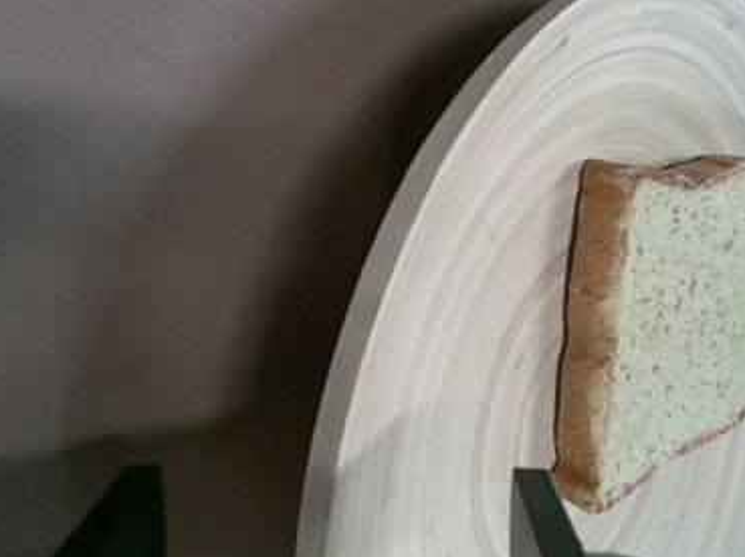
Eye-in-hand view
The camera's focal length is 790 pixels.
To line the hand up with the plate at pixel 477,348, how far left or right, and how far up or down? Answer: 0.037 metres to the right / 0.024 metres up.
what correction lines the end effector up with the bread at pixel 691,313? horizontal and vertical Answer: 0.120 metres to the right / 0.023 metres up.
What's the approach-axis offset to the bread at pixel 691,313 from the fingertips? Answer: About 0.118 metres.
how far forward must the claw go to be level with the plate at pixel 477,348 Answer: About 0.062 metres.
